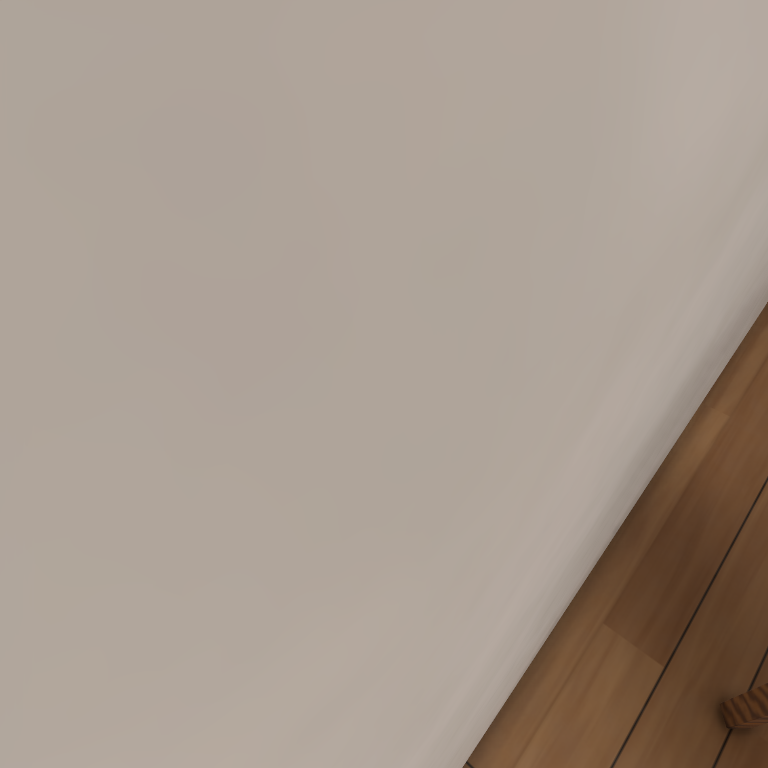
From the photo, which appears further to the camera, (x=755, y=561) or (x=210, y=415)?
(x=755, y=561)

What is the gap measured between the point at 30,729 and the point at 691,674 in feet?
4.271

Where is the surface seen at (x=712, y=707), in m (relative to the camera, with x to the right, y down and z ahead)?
(0.605, 0.596, 1.046)

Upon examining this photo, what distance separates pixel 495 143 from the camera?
7.7cm

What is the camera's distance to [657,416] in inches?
21.08

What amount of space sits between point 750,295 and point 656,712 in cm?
78.4

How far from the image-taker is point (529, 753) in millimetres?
1034

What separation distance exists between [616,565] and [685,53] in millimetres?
1270

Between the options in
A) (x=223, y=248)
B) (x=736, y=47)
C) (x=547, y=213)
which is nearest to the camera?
(x=223, y=248)

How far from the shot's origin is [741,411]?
4.627ft

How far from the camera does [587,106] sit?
9.4 centimetres

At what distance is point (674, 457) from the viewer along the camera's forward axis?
1.355 m

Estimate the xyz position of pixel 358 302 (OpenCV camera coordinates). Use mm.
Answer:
(-3, -10, 71)

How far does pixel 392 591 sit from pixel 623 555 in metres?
1.244

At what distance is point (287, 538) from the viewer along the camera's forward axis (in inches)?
3.41

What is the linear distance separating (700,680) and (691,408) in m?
0.514

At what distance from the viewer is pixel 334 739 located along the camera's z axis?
0.173 meters

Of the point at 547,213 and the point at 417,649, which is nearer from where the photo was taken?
the point at 547,213

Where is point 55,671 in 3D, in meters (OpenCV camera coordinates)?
(-0.035, 0.031, 0.061)

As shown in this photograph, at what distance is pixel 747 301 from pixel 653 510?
2.160 ft

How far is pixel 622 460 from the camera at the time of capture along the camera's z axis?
1.559 ft

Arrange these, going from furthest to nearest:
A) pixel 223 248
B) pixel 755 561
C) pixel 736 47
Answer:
1. pixel 755 561
2. pixel 736 47
3. pixel 223 248
